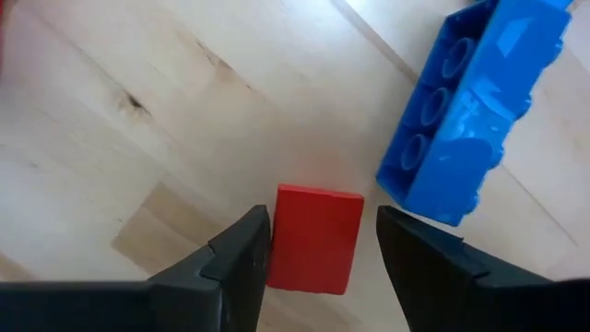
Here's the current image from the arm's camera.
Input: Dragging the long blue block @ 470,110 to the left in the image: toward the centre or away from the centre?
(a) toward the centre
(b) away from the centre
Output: a
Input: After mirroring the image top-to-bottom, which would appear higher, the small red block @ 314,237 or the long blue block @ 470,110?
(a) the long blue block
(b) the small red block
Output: b
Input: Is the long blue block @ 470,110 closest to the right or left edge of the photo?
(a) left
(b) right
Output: b
